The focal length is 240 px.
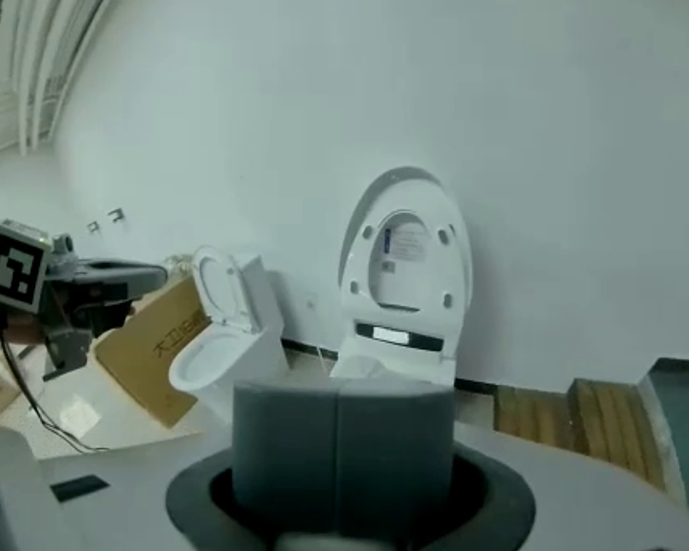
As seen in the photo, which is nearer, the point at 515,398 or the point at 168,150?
the point at 515,398

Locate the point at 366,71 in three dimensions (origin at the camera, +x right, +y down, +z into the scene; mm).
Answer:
(60, -618, 627)

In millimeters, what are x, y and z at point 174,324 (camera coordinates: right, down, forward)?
(-890, 243, 1118)

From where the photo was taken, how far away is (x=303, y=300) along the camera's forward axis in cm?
121.2

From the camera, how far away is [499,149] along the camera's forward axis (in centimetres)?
57.7

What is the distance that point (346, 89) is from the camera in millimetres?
676

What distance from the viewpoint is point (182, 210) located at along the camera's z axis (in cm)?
130.3

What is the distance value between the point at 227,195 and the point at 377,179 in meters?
0.766

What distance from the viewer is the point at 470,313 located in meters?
0.853

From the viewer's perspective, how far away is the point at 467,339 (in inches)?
35.89

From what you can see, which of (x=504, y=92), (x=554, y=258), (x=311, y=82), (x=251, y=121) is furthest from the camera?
(x=251, y=121)

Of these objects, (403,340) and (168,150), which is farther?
(168,150)

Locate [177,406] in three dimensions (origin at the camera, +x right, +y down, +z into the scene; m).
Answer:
(-0.938, 0.712, 1.100)

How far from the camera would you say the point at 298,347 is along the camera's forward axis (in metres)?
1.432

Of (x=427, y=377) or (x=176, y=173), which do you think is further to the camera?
(x=176, y=173)

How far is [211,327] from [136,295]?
44.57 inches

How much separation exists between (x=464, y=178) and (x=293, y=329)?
44.67 inches

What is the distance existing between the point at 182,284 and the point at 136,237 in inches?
49.45

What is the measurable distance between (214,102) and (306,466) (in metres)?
1.277

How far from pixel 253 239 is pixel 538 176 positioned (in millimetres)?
1157

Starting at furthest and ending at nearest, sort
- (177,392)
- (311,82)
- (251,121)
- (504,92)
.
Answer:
(177,392), (251,121), (311,82), (504,92)

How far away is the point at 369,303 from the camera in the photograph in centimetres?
77.0

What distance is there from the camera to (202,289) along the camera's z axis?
1.139 metres
